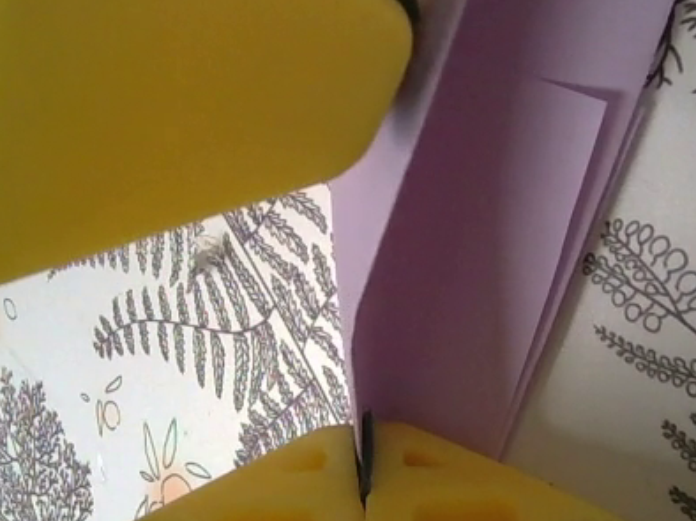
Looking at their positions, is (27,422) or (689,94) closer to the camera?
(689,94)

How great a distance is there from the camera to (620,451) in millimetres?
81

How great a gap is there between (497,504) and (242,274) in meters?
0.06

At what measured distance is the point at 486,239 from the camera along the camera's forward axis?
85 millimetres

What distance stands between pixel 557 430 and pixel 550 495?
1.5cm

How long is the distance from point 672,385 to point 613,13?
4.1cm

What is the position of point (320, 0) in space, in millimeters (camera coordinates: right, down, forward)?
(-2, -18, 47)

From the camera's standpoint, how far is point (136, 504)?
14.2 cm

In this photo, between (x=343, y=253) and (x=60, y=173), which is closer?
(x=60, y=173)

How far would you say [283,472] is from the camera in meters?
0.08

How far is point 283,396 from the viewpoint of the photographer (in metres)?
0.11

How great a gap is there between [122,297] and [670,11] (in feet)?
0.36

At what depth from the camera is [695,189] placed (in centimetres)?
7.3

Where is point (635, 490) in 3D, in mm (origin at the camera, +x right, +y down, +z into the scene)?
(33, 26, 81)

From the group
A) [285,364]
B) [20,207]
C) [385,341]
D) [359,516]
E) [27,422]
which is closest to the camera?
[20,207]

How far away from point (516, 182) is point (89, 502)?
0.399ft

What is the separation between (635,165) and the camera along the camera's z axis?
0.08m

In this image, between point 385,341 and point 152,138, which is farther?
point 385,341

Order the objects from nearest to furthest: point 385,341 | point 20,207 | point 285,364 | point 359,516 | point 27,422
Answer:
1. point 20,207
2. point 359,516
3. point 385,341
4. point 285,364
5. point 27,422

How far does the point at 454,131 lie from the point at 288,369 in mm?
50

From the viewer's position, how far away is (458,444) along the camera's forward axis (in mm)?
92

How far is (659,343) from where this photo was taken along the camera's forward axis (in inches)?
3.04

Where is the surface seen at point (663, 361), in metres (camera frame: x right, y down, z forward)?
(0.035, 0.011, 0.077)
